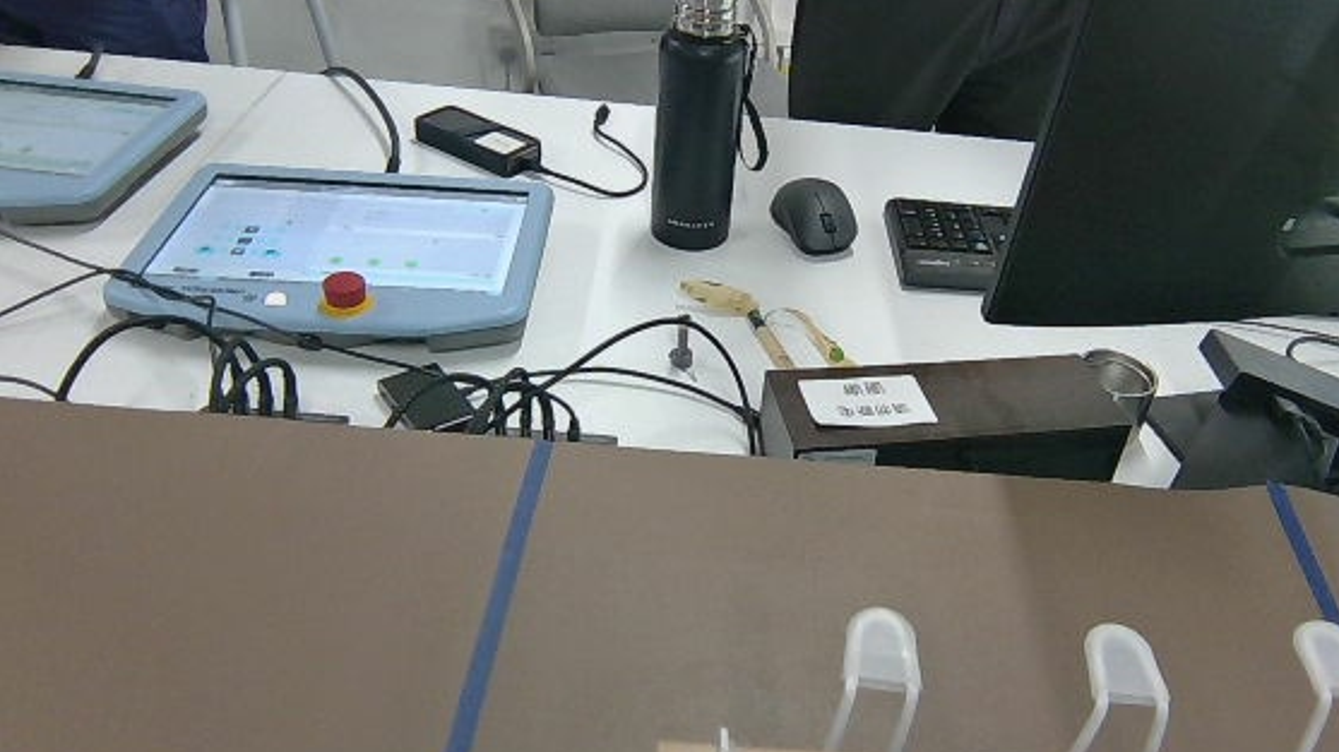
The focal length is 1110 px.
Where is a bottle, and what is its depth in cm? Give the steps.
Position in the image: (700, 104)
Endpoints: (656, 108), (738, 112)
Size in the image = √((738 - 656)² + (112 - 108)²) = 82 px
True size ≈ 6.7 cm
Depth = focal length · true size / size in the image = 1110 · 6.7 / 82 = 90.7 cm
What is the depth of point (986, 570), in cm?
54.6
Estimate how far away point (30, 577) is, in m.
0.481
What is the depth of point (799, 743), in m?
0.454
